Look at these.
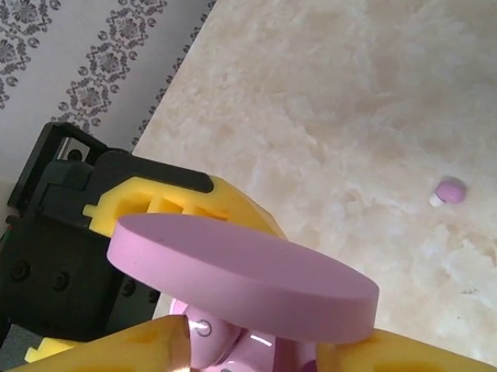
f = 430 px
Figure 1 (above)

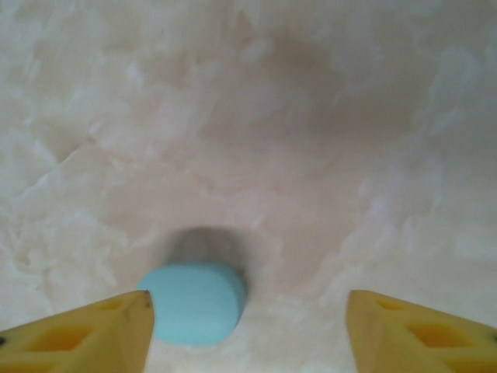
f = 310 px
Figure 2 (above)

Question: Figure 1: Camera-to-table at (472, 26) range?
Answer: Approx. 38.7 cm.

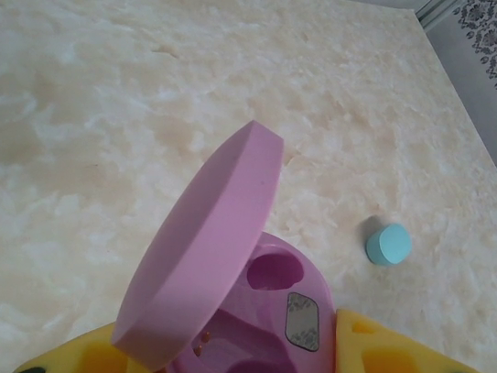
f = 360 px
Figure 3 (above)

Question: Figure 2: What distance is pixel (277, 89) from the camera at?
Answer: Approx. 17.3 cm.

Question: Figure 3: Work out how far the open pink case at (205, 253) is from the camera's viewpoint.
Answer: Approx. 5.5 cm.

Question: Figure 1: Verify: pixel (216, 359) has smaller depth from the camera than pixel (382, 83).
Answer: Yes.

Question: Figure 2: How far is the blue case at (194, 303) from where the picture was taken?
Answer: Approx. 15.5 cm.

